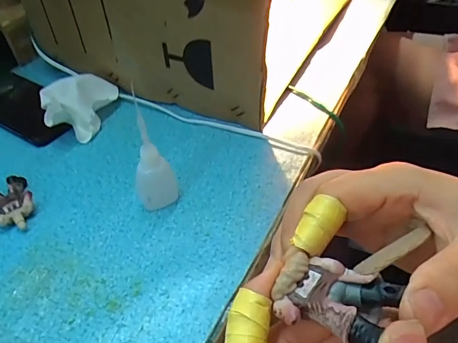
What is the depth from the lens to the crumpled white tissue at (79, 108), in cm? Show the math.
Edge pixels: (39, 92), (101, 123)
Real span across the line of sight: about 7.8 cm
Apparent span = sqrt((101 - 39)^2 + (123 - 92)^2) = 69 px
Focal length: about 390 px
Distance = focal length * real span / apparent span = 390 * 7.8 / 69 = 44.1 cm
